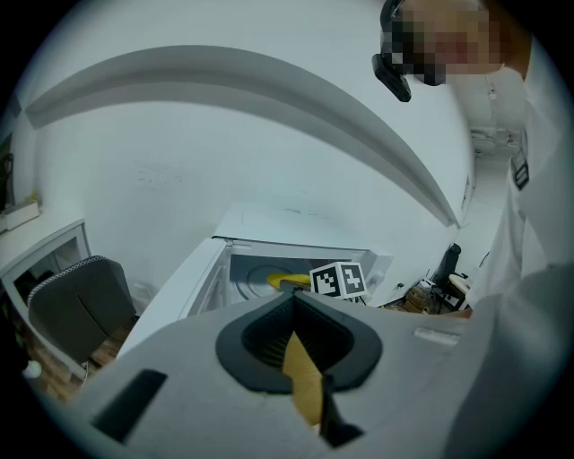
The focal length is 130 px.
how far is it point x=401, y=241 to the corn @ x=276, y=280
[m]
roughly 1.179m

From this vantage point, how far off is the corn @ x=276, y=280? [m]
roughly 0.388m

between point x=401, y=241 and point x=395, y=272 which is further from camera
point x=395, y=272

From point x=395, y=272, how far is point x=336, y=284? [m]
roughly 1.424m

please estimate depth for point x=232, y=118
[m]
roughly 0.427m

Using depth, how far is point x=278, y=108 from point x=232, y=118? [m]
roughly 0.192m

